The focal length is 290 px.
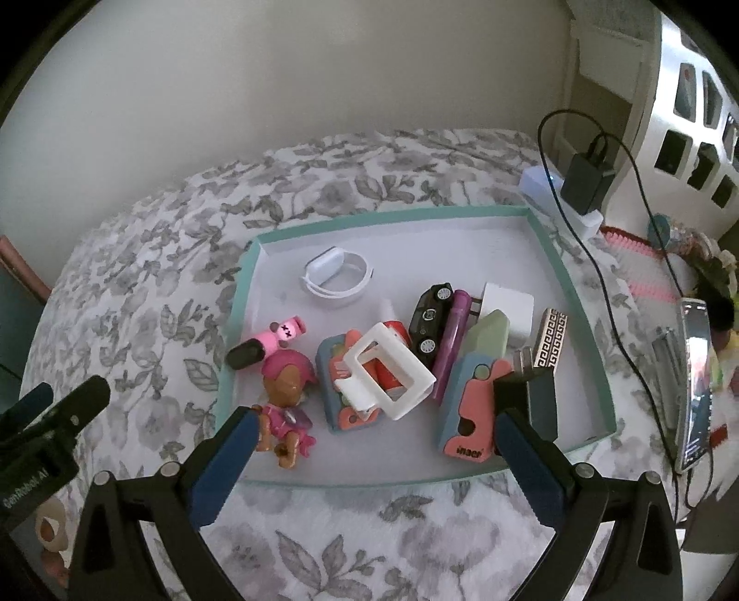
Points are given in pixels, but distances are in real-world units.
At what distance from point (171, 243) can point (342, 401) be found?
1.234 feet

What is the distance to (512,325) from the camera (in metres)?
0.191

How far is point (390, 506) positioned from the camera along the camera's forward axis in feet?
0.555

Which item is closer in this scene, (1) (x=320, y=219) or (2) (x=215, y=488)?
(2) (x=215, y=488)

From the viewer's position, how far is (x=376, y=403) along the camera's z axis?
0.521 ft

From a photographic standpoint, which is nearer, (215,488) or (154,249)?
(215,488)

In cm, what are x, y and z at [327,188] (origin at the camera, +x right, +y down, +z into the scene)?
(-6.1, -17.8, 33.3)

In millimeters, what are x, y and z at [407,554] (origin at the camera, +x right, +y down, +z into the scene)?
(22, 158, 149)

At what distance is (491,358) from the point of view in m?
0.176

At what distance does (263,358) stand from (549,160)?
19.72 inches

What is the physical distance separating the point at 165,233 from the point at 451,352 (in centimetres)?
47.5

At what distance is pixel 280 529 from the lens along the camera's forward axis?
16.5cm

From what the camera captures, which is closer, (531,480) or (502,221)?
(531,480)

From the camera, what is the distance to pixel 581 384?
18.6 cm

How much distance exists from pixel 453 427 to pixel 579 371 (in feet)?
0.413

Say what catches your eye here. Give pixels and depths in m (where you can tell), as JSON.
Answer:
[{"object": "teal-rimmed white tray", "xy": [559, 268], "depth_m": 0.217}, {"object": "white watch band", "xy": [337, 278]}, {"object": "black toy car", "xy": [429, 319], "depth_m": 0.196}, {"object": "black charger", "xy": [586, 180], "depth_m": 0.208}, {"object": "pink-haired doll", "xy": [286, 398], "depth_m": 0.182}, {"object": "phone", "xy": [695, 384]}]

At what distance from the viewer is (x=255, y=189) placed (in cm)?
37.0

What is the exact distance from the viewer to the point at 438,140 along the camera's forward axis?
0.384 meters
